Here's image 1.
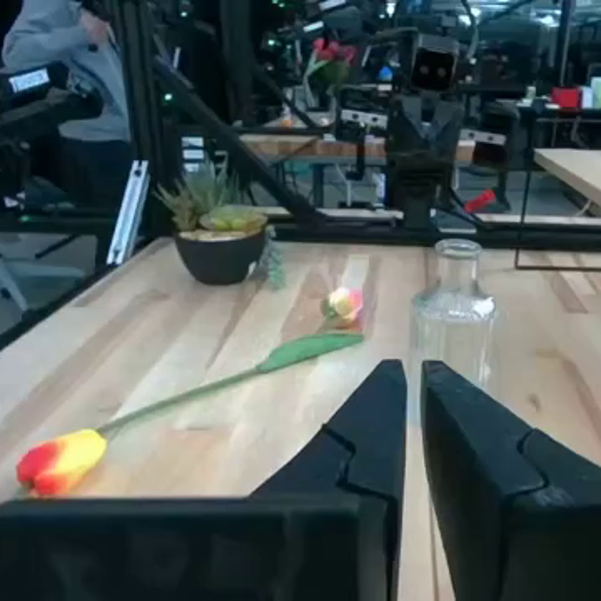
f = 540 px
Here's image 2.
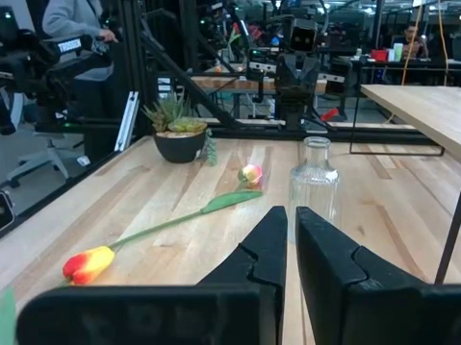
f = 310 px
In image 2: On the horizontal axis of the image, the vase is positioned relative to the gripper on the right.
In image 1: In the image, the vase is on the right.
